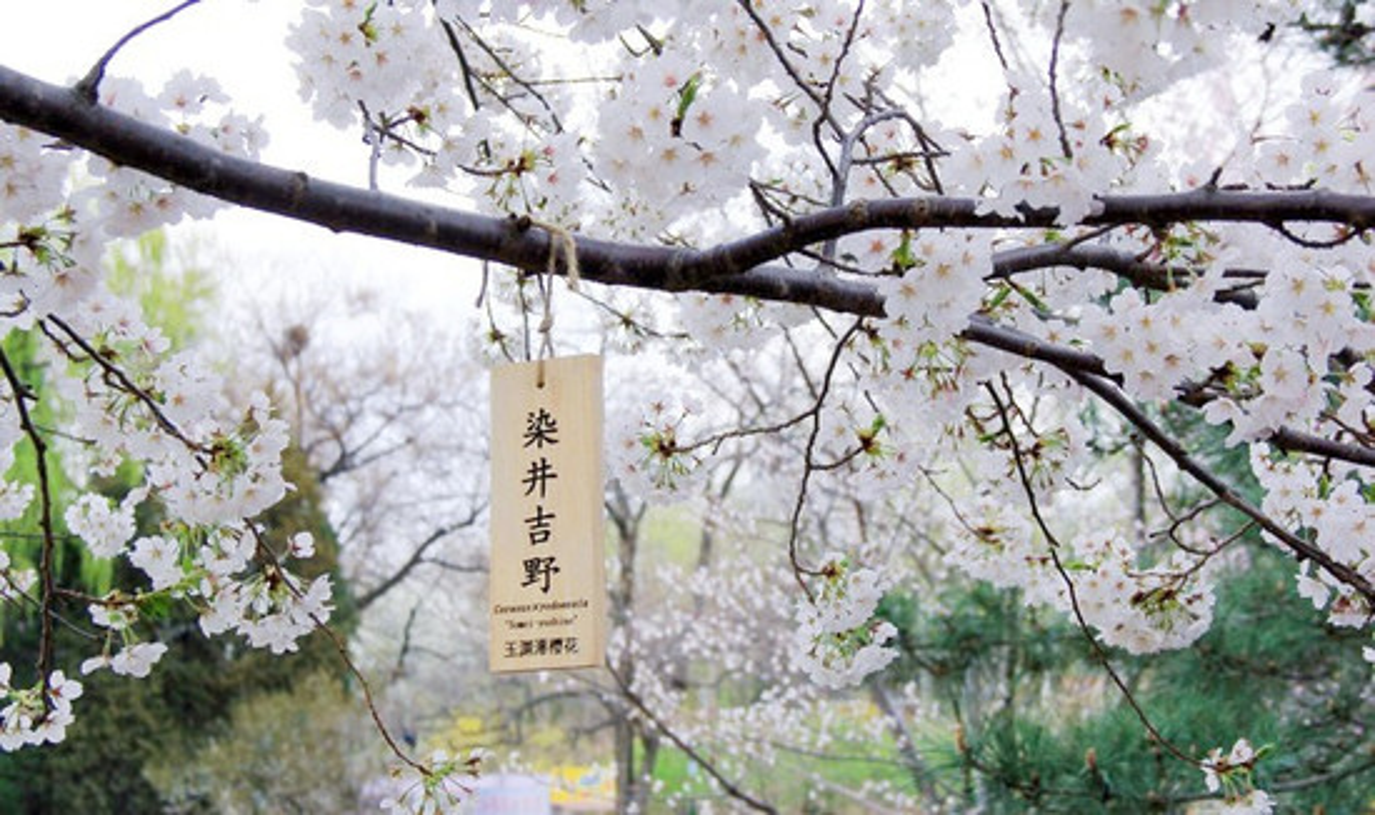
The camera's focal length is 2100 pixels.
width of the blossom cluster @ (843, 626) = 6.4 cm.
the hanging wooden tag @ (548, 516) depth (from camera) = 111.7 cm.
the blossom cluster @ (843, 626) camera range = 137.0 cm.
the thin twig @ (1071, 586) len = 26.9 cm.
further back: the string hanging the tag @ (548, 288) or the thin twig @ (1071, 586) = The thin twig.
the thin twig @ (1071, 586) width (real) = 0.3 cm.
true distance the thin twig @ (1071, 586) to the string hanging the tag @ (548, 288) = 39.6 cm.
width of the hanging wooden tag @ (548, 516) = 5.8 cm.
